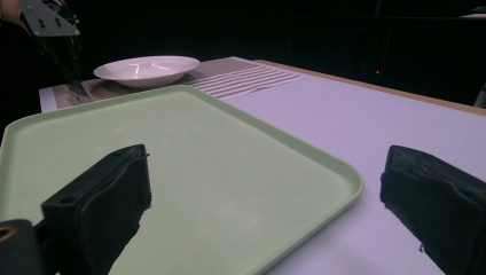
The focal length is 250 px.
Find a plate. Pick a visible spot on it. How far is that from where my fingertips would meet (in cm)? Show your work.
Where the fingertips would meet: pixel (262, 151), depth ≈ 11.2 cm
Plate: pixel (147, 71), depth ≈ 59.2 cm
Ahead = object depth - fingertip depth = 59.2 - 11.2 = 48.0 cm
Right of the fingertips ≈ -23.6 cm
Down from the fingertips ≈ -16.3 cm
Total distance = sqrt(ahead^2 + right^2 + down^2) = sqrt(48.0^2 + (-23.6)^2 + (-16.3)^2) = 55.9 cm
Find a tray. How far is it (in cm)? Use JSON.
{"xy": [250, 189], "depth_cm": 21.9}
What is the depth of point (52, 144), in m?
0.301
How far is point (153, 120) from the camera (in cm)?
35.3
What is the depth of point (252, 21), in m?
1.086
